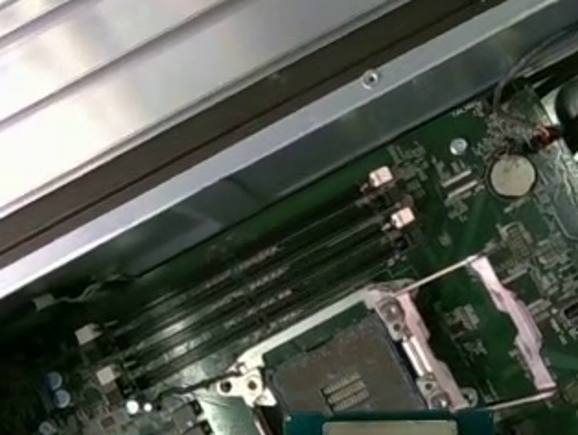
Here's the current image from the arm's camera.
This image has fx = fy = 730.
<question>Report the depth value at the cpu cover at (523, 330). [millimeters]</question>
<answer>272 mm from the camera.</answer>
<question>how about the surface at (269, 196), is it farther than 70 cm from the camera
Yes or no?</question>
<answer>No.</answer>
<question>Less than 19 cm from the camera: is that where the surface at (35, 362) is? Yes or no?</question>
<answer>No.</answer>
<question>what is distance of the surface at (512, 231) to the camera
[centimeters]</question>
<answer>Close to 32.8 cm.</answer>
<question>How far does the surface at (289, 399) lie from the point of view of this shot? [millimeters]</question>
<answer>The depth is 330 mm.</answer>
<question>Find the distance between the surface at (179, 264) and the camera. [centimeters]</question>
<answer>Looks like 34.0 cm.</answer>
